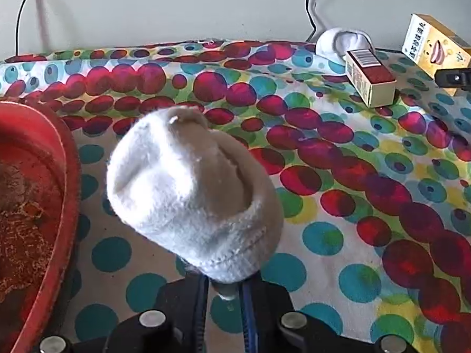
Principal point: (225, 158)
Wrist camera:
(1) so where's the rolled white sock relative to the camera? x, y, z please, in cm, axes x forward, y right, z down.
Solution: (8.0, -0.7, 0.4)
